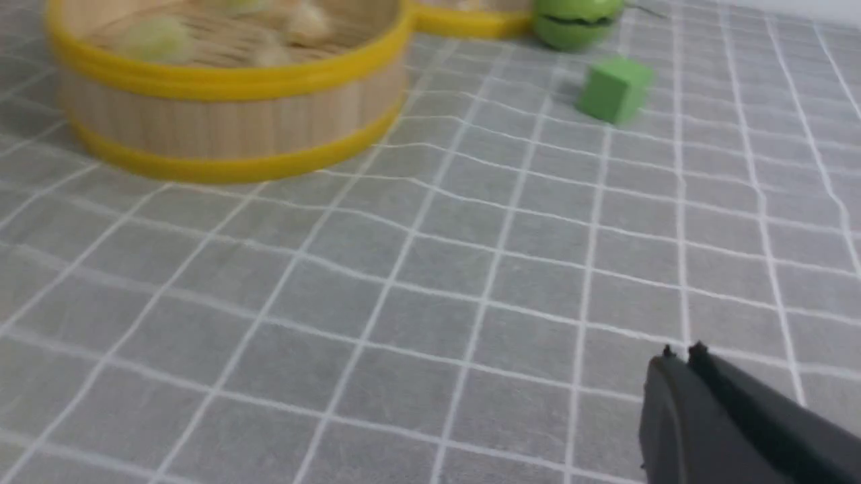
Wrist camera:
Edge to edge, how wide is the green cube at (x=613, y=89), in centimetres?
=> 4.8 centimetres
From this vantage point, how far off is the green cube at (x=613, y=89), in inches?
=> 16.9 inches
